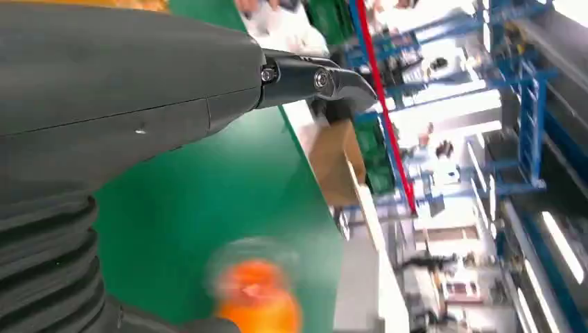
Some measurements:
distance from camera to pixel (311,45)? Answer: 100.6 cm.
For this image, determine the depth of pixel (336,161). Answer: Roughly 89.7 cm from the viewpoint.
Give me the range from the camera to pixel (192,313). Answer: 37.1 cm.
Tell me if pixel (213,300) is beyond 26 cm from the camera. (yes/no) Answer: Yes
